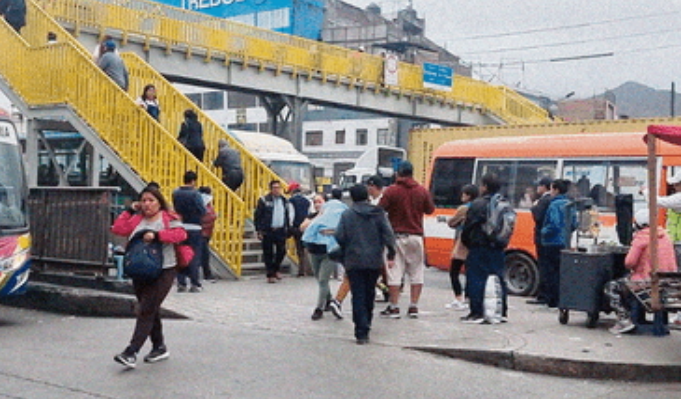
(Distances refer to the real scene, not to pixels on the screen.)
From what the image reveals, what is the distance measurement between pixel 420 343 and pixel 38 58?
11.1m

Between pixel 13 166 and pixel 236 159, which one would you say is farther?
pixel 236 159

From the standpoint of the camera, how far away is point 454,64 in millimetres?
68564

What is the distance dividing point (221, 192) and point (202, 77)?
13.1m

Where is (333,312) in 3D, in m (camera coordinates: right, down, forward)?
(-0.09, 1.33, 11.03)

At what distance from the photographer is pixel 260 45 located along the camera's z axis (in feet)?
95.3

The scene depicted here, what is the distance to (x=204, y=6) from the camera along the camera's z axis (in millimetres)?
42701

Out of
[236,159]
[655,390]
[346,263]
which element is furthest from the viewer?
[236,159]

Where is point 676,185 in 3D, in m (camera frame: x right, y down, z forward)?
(3.49, -0.15, 9.72)

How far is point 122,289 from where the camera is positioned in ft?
40.8

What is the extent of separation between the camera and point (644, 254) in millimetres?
9470

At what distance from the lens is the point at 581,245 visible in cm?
1352

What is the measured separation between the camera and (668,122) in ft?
62.0

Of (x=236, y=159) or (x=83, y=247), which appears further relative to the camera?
(x=236, y=159)

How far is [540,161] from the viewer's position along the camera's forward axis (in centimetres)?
1501

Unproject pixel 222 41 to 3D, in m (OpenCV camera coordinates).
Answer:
(-3.45, -4.64, 27.56)

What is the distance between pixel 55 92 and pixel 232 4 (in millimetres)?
25112

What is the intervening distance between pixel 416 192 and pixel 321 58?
20703 mm

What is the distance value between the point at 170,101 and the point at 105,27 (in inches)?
335

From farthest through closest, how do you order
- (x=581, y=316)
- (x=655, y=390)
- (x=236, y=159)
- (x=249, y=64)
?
(x=249, y=64) > (x=236, y=159) > (x=581, y=316) > (x=655, y=390)

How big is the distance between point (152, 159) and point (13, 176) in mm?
3712

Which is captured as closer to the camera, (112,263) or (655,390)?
(655,390)

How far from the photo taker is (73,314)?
1241 cm
